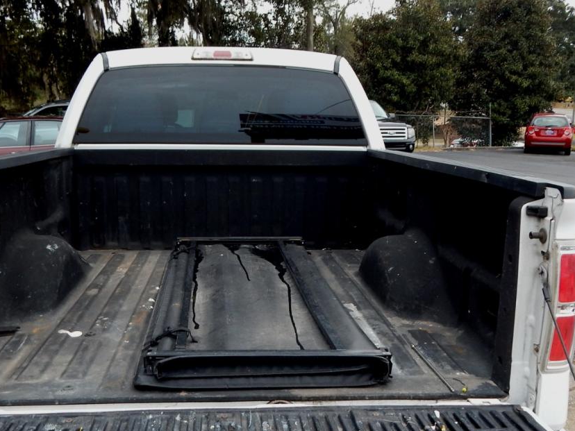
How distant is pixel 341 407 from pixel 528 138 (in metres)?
28.4

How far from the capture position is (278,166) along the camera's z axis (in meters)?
4.43

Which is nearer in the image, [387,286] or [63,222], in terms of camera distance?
[387,286]

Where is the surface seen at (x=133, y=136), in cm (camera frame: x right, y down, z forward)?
(-100, -51, 439)

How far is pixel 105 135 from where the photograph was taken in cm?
436

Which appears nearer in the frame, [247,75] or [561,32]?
[247,75]

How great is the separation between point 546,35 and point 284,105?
29986 mm

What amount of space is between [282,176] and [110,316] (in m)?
1.68

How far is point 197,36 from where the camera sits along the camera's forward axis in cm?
2248

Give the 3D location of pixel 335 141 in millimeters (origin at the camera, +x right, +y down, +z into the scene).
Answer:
(315, -485, 4490)

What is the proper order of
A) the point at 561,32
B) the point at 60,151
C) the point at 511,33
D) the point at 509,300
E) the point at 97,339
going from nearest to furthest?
the point at 509,300 < the point at 97,339 < the point at 60,151 < the point at 511,33 < the point at 561,32

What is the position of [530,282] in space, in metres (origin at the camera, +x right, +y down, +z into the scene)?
(0.82, 0.23, 2.31)

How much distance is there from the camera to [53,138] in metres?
11.0

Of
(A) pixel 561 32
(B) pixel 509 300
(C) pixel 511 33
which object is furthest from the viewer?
(A) pixel 561 32

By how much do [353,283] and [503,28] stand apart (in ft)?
99.4

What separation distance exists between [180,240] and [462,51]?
1155 inches

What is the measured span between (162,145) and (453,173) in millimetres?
2111

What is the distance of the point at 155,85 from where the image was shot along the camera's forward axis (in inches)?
175

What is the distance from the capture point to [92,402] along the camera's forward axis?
229cm

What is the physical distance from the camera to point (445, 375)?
101 inches

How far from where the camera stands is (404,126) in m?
23.2

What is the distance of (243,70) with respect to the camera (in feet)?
14.7

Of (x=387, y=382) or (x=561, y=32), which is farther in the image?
(x=561, y=32)
